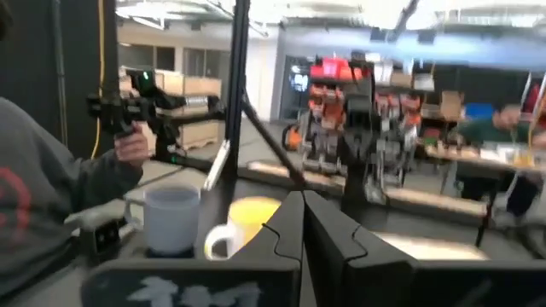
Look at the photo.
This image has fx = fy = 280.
Q1. With axes x right, y down, z forward, give the vector in millimeters that goes from the camera to the mug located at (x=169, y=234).
A1. [-157, 120, 414]

Q2. Please report the offset of the handle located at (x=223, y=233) from the fingertips as a signed x, y, z triple in millimeters along the camera axes x right, y down, z forward.
A2. [-76, 83, 248]

